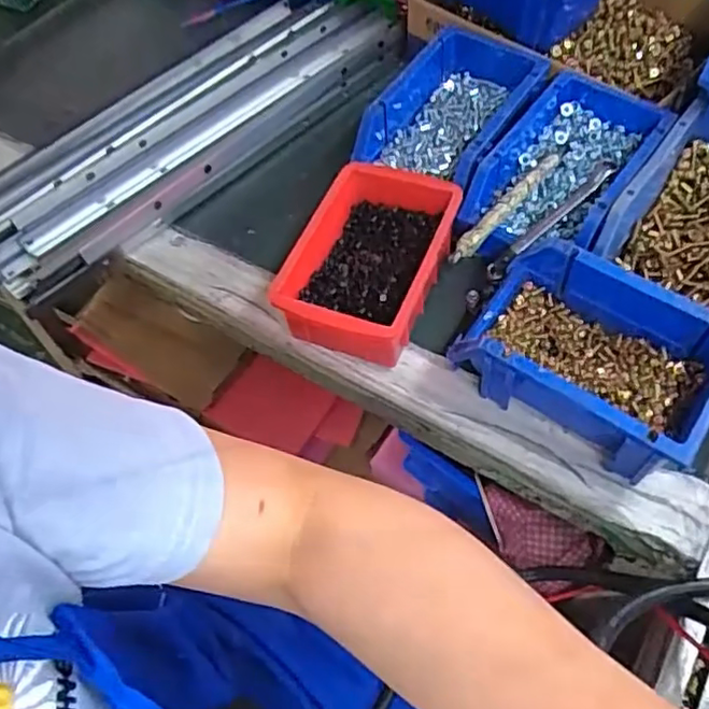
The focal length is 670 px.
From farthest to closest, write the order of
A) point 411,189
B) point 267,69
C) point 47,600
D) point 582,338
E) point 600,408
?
1. point 267,69
2. point 411,189
3. point 582,338
4. point 600,408
5. point 47,600

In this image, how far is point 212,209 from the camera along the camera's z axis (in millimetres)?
571

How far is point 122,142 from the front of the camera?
586 mm

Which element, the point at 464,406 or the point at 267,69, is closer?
the point at 464,406

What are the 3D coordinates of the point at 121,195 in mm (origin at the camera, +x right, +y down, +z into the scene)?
(-188, -129, 553)

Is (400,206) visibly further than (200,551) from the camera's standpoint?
Yes

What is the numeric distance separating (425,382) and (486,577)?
22.5 centimetres

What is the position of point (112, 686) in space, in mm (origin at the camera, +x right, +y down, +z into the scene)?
(-84, 115, 242)

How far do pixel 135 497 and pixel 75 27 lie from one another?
710 millimetres

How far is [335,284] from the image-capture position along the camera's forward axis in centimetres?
50.1

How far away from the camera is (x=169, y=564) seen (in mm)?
262

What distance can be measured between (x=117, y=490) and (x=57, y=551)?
0.087 ft

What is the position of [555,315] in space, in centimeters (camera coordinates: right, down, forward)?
(14.4, -2.8, 47.2)

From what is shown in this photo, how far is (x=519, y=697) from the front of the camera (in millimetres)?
235

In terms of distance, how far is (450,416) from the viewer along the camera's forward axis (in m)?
0.46

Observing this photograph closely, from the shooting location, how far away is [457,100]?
57.8 cm

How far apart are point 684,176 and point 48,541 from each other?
19.70 inches

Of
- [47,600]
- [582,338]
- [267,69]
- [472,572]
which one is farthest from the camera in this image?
[267,69]

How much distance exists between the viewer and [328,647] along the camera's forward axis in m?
0.52

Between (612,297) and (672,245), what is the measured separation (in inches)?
3.52

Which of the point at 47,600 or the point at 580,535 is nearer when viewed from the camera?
the point at 47,600

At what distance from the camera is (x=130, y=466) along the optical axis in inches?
9.73

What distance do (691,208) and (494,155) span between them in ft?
0.53
